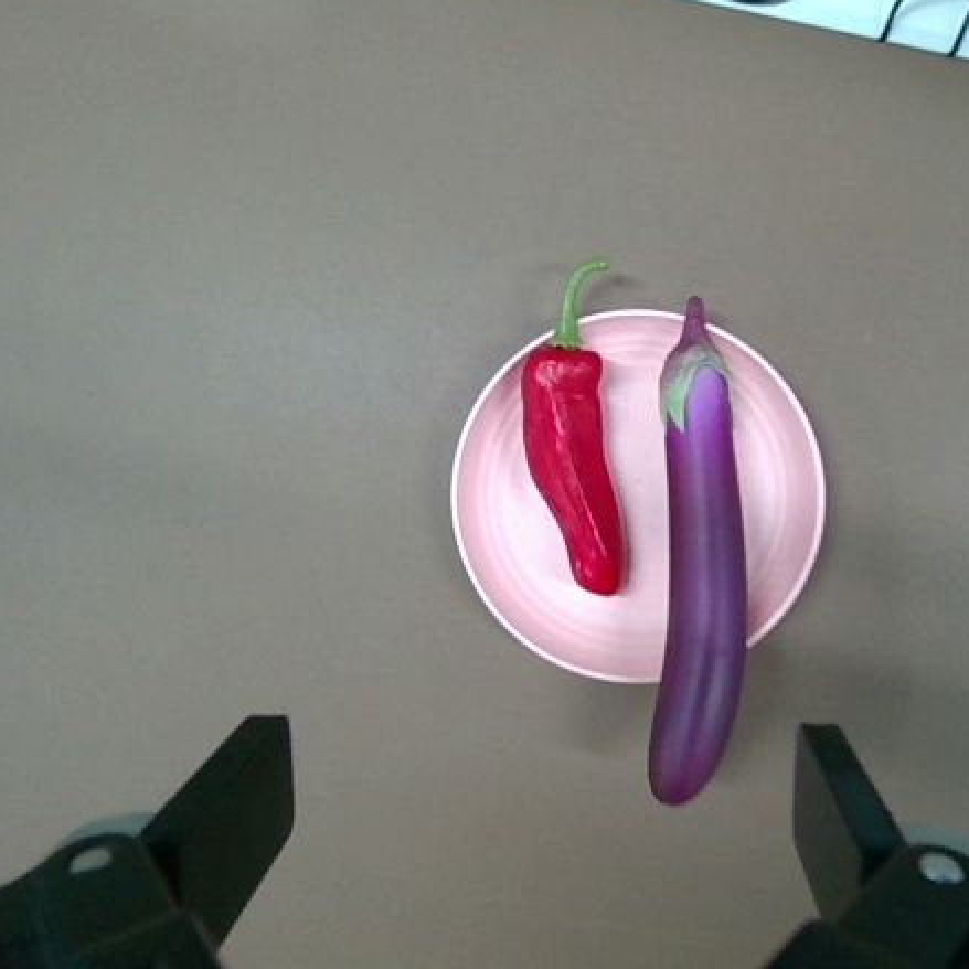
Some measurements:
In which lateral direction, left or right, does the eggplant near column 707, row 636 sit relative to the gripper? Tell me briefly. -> Looks like right.
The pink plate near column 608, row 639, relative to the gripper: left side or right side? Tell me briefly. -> Right, judging by the image.
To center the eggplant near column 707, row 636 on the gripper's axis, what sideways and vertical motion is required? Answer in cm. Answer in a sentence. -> To line the gripper up with the eggplant near column 707, row 636 in its own frame, it should move 6.2 cm to the right and 5.0 cm down.
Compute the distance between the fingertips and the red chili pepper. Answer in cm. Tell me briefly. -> My estimate: 28.5 cm.
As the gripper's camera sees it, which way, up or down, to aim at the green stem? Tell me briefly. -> Up, in the camera frame.
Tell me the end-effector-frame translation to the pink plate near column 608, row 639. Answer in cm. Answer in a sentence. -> Shift 1.5 cm to the right, 6.9 cm down and 30.2 cm forward.
